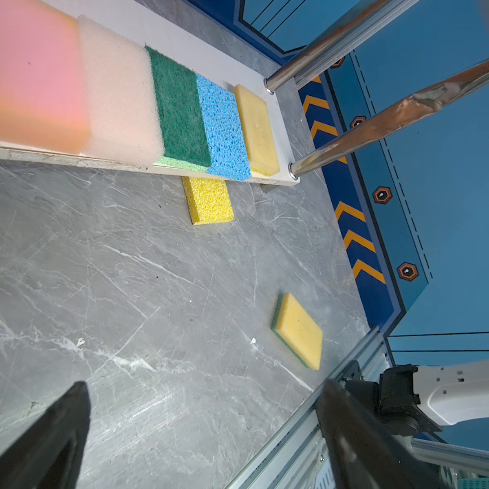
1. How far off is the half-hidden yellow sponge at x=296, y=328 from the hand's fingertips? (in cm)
40.0 cm
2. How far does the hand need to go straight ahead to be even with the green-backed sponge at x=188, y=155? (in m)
0.233 m
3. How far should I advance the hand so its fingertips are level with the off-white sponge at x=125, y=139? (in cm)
18.2 cm
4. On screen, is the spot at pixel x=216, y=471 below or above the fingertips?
below
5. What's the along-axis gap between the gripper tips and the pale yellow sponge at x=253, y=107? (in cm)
38.4 cm
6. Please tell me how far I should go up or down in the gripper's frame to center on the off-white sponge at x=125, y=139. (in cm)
5.5 cm up
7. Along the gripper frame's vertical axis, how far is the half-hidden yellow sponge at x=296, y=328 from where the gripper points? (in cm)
23.9 cm down
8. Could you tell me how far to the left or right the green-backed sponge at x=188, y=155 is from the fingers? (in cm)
1.6 cm left
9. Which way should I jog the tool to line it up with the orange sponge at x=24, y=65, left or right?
left
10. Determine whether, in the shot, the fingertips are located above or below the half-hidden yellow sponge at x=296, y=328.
below
